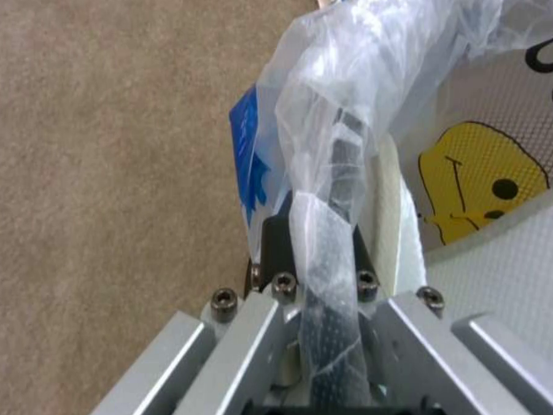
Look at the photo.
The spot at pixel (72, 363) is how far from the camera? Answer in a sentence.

The distance between the camera and the spot at pixel (72, 363) comes out to 32.7 centimeters.

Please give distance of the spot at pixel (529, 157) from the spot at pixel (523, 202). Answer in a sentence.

The vector from the spot at pixel (529, 157) to the spot at pixel (523, 202) has a length of 2.9 centimeters.

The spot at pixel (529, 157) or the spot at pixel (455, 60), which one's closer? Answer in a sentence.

From the camera's viewpoint, the closer of the spot at pixel (455, 60) and the spot at pixel (529, 157) is the spot at pixel (455, 60).

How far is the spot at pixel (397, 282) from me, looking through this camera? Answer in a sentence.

Along the camera's viewing axis, the spot at pixel (397, 282) is 12.3 centimeters out.

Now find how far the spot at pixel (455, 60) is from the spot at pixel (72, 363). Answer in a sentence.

A straight line from the spot at pixel (72, 363) to the spot at pixel (455, 60) would be 41.1 centimeters long.

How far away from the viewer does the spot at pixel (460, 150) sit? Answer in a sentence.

Relative to the camera, the spot at pixel (460, 150) sits at a depth of 21.1 centimeters.

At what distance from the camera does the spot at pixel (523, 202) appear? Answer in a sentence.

The z-distance from the camera to the spot at pixel (523, 202) is 20.5 centimeters.

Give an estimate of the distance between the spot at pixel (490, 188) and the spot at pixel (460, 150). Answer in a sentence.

The straight-line distance between the spot at pixel (490, 188) and the spot at pixel (460, 150) is 3.2 centimeters.

